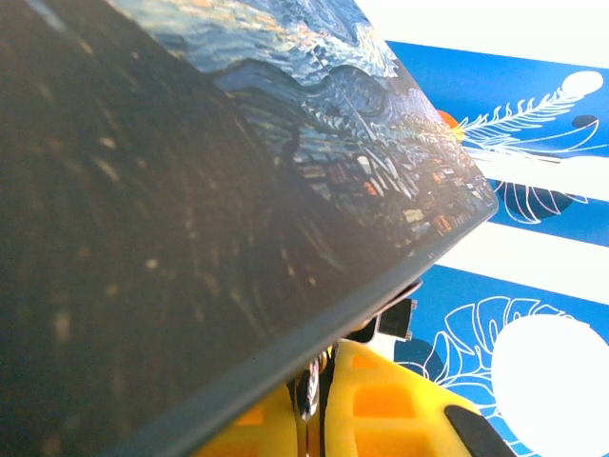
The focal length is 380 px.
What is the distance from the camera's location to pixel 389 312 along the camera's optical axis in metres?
0.216

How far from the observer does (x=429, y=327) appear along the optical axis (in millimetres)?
707

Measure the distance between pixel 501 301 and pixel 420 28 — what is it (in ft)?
1.667

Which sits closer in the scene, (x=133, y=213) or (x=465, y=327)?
(x=133, y=213)

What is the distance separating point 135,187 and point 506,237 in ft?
2.691

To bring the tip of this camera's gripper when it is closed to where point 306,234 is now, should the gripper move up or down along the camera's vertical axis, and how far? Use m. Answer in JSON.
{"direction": "up", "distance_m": 0.034}

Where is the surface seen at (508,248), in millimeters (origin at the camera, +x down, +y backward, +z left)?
(42, -741, -406)

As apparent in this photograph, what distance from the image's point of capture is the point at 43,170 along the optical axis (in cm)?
4.5

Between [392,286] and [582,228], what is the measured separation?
0.857m

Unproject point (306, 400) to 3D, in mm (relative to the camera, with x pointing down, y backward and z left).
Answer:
(30, -66, 0)

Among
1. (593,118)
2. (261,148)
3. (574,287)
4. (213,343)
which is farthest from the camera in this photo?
(574,287)

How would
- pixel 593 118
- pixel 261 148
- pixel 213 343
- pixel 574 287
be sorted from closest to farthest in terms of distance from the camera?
pixel 213 343 < pixel 261 148 < pixel 593 118 < pixel 574 287

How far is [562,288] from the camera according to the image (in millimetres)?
708

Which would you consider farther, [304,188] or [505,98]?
[505,98]

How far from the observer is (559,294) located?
0.704 meters

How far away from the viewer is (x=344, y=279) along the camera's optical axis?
66 millimetres

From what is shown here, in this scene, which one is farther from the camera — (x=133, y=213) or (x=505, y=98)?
(x=505, y=98)

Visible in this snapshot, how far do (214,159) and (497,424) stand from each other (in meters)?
0.764

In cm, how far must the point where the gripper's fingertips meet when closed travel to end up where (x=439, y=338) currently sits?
67.8

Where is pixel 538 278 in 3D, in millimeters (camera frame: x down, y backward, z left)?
(98, -718, -451)

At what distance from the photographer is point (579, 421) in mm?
635

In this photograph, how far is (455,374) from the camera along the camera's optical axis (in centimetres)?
67.6

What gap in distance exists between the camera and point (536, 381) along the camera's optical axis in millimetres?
661

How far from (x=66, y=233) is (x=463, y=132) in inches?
31.39

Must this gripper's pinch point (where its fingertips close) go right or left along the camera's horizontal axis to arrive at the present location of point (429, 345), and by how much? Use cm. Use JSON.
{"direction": "right", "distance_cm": 23.1}

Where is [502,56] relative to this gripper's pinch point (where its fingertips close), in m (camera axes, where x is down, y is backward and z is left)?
(-0.288, -0.454, -0.291)

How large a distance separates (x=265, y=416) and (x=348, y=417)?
0.044 feet
